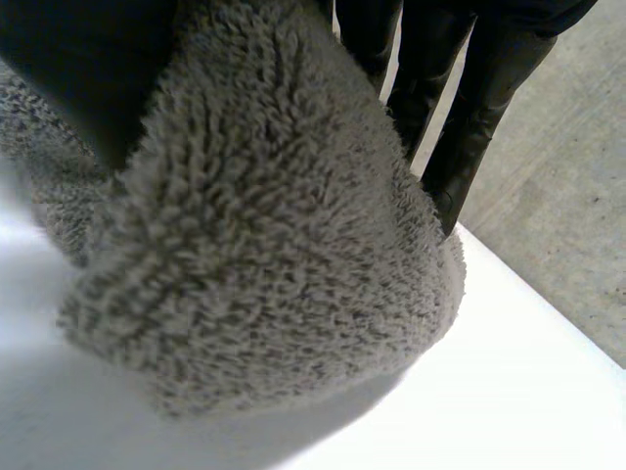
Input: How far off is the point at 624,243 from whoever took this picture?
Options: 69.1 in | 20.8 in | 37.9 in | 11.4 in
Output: 20.8 in
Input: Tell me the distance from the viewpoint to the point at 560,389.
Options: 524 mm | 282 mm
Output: 282 mm
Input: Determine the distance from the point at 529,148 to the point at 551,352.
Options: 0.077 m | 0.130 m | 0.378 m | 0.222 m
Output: 0.378 m
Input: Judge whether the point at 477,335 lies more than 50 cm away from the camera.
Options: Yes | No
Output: No
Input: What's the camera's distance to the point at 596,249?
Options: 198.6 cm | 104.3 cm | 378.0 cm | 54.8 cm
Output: 54.8 cm
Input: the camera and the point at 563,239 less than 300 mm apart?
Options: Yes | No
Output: No
